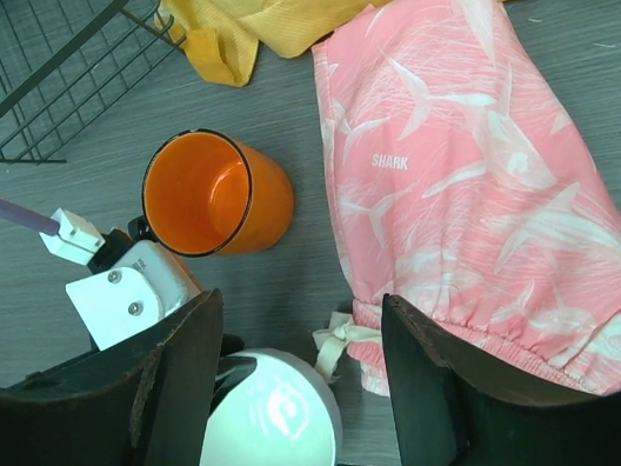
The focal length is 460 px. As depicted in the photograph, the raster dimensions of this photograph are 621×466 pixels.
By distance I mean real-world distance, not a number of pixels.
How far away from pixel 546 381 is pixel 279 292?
1.019ft

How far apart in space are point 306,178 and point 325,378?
157 mm

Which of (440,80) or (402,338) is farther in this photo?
(440,80)

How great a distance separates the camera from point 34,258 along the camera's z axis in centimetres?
48.4

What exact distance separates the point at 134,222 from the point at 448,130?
9.26 inches

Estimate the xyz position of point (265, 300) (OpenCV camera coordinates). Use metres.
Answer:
(-0.038, 0.057, 0.387)

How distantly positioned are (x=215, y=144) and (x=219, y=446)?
8.76 inches

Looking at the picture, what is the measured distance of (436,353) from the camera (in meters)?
0.093

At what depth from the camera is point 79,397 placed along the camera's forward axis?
62 mm

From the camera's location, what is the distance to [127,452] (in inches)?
2.84

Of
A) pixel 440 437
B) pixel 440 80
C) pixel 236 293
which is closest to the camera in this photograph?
pixel 440 437

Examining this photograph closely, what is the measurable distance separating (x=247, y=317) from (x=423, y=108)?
0.715 feet

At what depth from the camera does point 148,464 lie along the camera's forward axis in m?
0.081

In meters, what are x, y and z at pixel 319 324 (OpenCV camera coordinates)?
(0.007, 0.074, 0.369)

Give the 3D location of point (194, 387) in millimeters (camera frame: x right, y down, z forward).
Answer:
(-29, 39, 114)

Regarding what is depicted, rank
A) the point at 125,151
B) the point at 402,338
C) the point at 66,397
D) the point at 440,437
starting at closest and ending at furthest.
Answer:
the point at 66,397 < the point at 440,437 < the point at 402,338 < the point at 125,151

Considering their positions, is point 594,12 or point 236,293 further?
point 236,293

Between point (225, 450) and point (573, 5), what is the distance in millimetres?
395

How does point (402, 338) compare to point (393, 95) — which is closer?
point (402, 338)

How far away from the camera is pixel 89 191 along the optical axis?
0.459 metres

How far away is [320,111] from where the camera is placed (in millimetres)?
350

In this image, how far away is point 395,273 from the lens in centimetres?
30.5

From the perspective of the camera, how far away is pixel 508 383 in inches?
3.02
